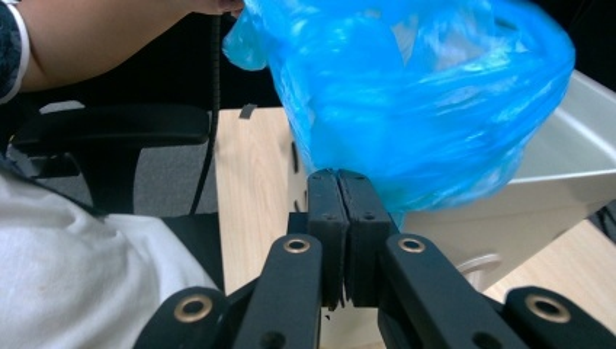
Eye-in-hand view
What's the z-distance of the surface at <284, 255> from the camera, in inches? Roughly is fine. 3 in
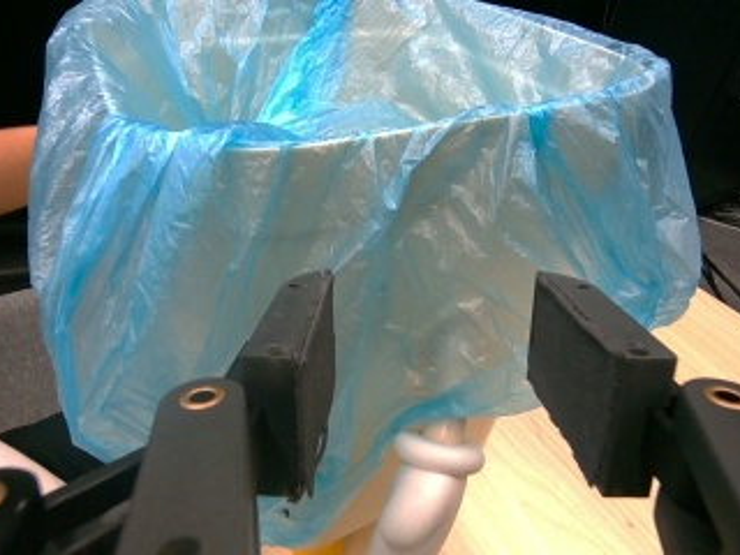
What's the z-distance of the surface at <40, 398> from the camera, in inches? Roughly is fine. 45 in
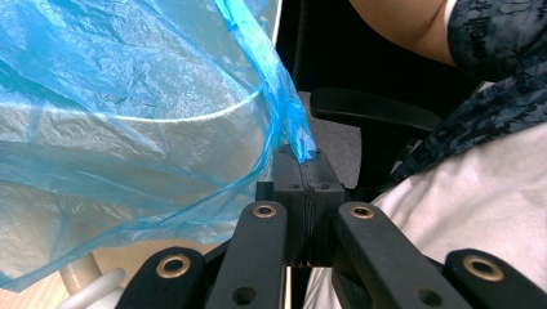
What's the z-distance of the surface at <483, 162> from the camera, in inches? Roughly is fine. 12 in
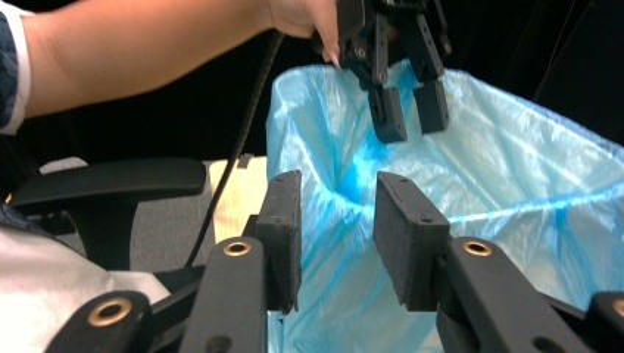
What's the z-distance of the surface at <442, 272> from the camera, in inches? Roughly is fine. 3 in
